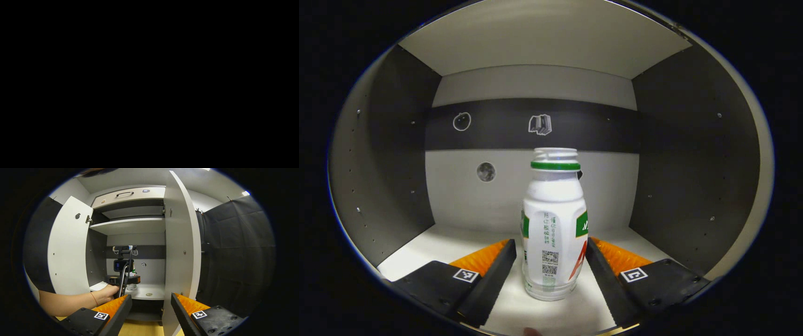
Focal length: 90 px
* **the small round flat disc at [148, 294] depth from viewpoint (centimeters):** 42.6
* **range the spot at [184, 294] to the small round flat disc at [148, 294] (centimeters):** 34.1
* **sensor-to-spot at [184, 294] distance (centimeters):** 14.4
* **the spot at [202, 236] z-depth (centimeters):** 102.2
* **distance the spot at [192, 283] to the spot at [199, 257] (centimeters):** 5.2
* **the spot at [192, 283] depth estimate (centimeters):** 12.2
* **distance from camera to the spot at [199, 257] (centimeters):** 12.5
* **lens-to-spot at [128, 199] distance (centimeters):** 41.3
